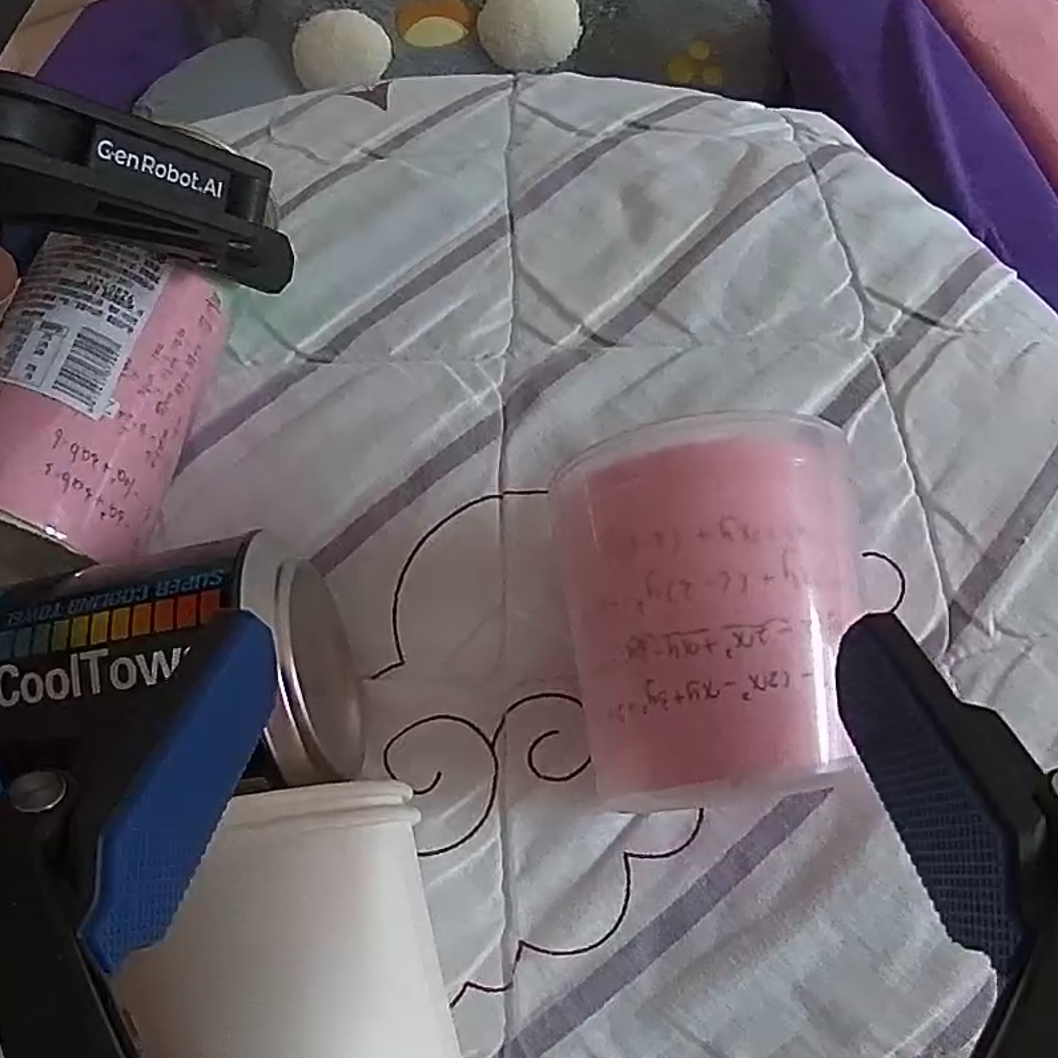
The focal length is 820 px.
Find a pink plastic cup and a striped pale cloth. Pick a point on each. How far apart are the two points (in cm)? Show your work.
Pink plastic cup: at (703, 543), depth ≈ 14.3 cm
Striped pale cloth: at (725, 1018), depth ≈ 13.7 cm
Difference across the image ≈ 10.6 cm
Depth difference = 14.3 - 13.7 = 0.6 cm
Total distance = sqrt(difference across the image^2 + depth difference^2) = sqrt(10.6^2 + 0.6^2) = 10.6 cm
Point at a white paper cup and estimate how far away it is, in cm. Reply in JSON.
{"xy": [289, 1006], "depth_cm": 10.3}
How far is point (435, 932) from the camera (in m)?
0.154
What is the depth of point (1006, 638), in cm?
17.7
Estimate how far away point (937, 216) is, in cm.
26.4
